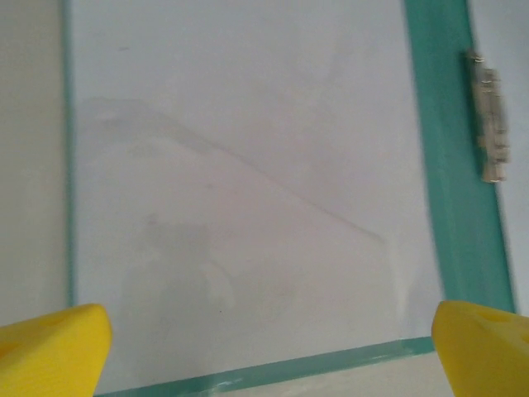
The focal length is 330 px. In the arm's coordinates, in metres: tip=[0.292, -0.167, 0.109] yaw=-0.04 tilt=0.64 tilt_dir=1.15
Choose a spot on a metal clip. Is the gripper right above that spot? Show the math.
Metal clip: pixel (493, 142)
Where the gripper would land: (227, 284)
Offset right in the picture ~ 0.191 m
Offset up in the picture ~ 0.091 m
Picture right, in the arm's axes = (cos(yaw), sin(yaw)) = (cos(-0.04), sin(-0.04)) = (0.999, -0.040)
Picture up, in the arm's axes = (-sin(yaw), cos(yaw)) = (0.040, 0.999)
Move = offset right * picture right + offset up * picture up = 0.191 * (0.999, -0.040) + 0.091 * (0.040, 0.999) = (0.194, 0.083) m
Goal = tip + move = (0.292, -0.167) + (0.194, 0.083) = (0.486, -0.084) m
Length of the move = sqrt(0.194**2 + 0.083**2) = 0.211 m
Lined up (within 0.02 m)? 0.211 >= 0.02, so no
